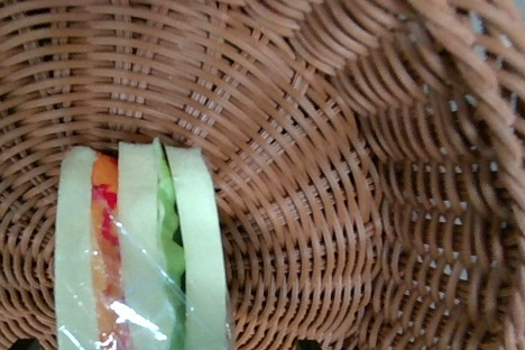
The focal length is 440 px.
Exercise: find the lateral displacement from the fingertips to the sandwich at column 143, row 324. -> Maybe 0.005 metres to the left.
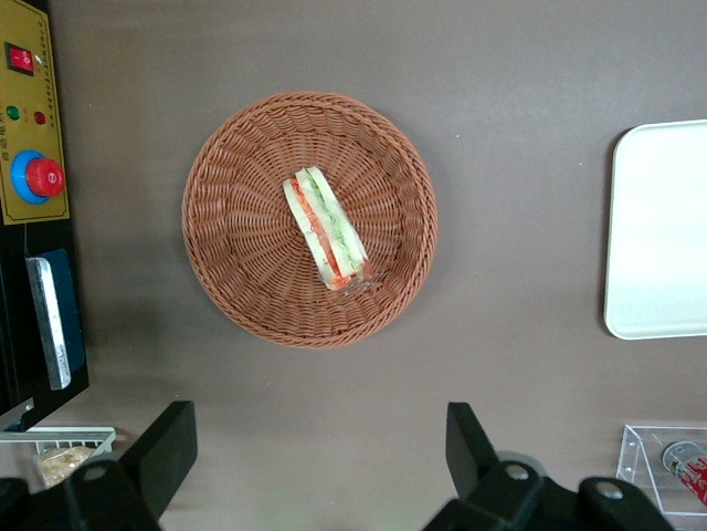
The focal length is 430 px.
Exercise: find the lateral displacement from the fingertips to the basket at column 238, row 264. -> Maybe 0.137 metres to the left.
